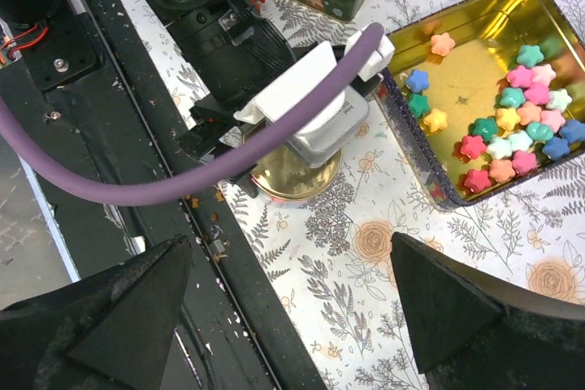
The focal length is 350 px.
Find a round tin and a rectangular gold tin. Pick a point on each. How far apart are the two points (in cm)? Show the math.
Round tin: pixel (289, 182), depth: about 27.6 cm
Rectangular gold tin: pixel (492, 26), depth: about 36.9 cm
Difference across the image: about 27.4 cm
Depth difference = 36.9 - 27.6 = 9.3 cm
Total distance = sqrt(difference across the image^2 + depth difference^2) = sqrt(27.4^2 + 9.3^2) = 28.9 cm
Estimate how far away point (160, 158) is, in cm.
36.7
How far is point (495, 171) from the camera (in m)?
0.332
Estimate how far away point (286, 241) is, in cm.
34.4
